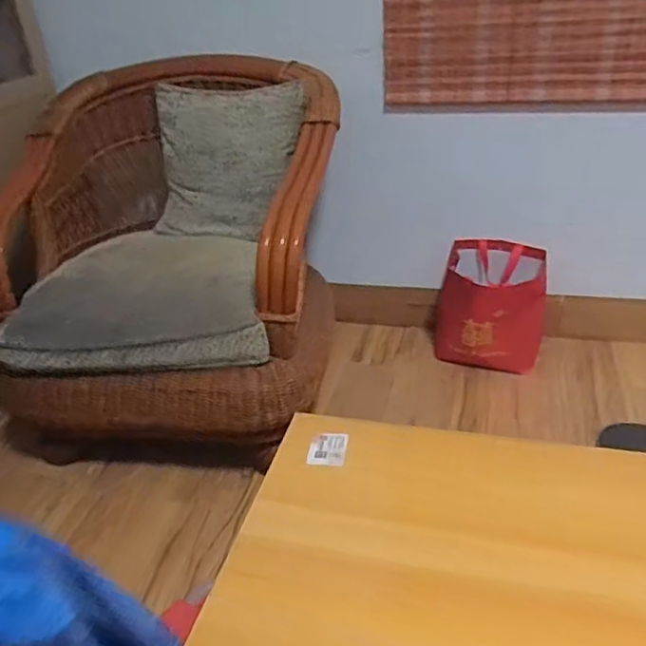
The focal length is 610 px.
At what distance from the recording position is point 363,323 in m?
2.008

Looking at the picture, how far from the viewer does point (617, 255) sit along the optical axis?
6.781ft

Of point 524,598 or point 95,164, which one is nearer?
point 524,598

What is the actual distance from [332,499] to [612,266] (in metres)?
1.672

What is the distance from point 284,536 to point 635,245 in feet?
5.946

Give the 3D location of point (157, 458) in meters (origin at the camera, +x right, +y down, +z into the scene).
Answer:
(-0.398, 0.325, 1.456)

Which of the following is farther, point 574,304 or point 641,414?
point 574,304

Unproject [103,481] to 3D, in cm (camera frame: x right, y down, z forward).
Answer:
(-52.7, 37.9, 145.4)

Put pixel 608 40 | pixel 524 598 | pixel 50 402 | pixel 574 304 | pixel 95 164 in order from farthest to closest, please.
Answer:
pixel 574 304
pixel 95 164
pixel 608 40
pixel 50 402
pixel 524 598

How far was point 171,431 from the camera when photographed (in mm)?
1353

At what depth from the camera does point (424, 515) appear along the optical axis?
2.645 feet

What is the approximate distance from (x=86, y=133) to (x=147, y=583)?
3.660ft

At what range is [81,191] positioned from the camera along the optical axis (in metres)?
1.626

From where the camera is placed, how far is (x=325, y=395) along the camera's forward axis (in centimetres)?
170.8

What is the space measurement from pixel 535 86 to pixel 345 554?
4.161 ft

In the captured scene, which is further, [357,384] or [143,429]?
[357,384]

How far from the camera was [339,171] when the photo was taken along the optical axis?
1.866 m

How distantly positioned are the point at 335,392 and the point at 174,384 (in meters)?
0.559

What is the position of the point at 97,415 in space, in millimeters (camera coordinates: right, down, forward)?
(-490, 201, 1317)

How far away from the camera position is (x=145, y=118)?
5.659 feet

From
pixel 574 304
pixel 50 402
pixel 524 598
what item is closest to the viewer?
pixel 524 598

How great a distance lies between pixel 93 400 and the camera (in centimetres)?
130.3

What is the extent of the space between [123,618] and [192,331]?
90.1 cm
